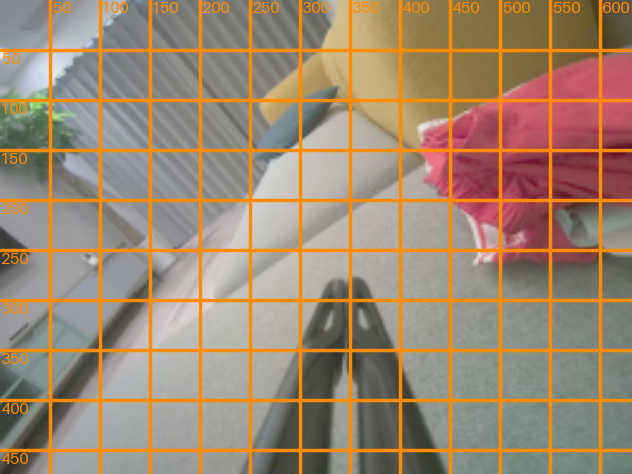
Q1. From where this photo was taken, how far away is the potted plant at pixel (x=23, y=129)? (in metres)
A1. Close to 2.85 m.

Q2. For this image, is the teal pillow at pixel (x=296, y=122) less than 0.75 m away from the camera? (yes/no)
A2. No

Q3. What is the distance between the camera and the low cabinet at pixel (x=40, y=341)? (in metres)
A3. Approximately 2.08 m.

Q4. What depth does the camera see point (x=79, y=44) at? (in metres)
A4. Around 3.39 m.

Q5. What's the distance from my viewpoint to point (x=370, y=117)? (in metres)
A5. Roughly 1.22 m from the viewpoint.

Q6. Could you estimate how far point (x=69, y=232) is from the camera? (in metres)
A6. 3.05 m from the camera.

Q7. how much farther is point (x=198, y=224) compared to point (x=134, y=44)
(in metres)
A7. Depth difference is 0.79 m.

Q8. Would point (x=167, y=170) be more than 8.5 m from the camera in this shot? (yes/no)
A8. No

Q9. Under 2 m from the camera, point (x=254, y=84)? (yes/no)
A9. No

